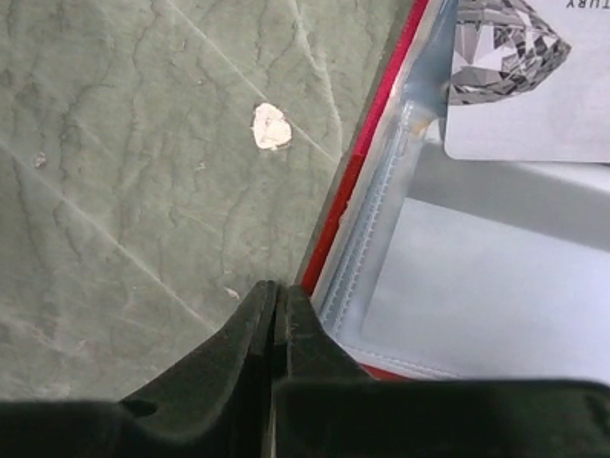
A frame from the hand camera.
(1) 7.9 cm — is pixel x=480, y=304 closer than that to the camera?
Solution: no
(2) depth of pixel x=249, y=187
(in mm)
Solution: Somewhere near 144 mm.
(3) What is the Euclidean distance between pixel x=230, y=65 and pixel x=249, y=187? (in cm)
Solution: Close to 2.9 cm.
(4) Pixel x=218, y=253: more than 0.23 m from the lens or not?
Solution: no
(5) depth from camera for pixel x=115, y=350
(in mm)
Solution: Looks like 158 mm.
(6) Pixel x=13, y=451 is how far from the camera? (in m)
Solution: Close to 0.032 m.
